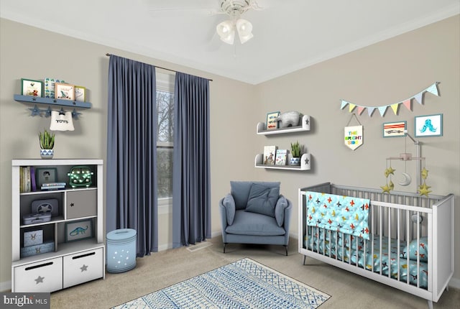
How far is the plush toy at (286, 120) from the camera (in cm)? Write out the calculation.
Opposite edges: (274, 120), (301, 117)
Real span ≈ 38.0 cm
Span in the image = √((301 - 274)² + (120 - 117)²) = 27 px
Focal length ≈ 240 px
Depth = focal length · real span / span in the image = 240 · 38.0 / 27 = 337.8 cm
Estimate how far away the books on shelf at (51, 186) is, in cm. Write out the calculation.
Opposite edges: (40, 187), (65, 185)
Real span ≈ 23.3 cm
Span in the image = √((65 - 40)² + (187 - 185)²) = 25 px
Depth = focal length · real span / span in the image = 240 · 23.3 / 25 = 223.7 cm
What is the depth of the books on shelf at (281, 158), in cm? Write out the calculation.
Opposite edges: (281, 149), (281, 165)
Real span ≈ 25.1 cm
Span in the image = 165 - 149 = 16 px
Depth = focal length · real span / span in the image = 240 · 25.1 / 16 = 376.5 cm
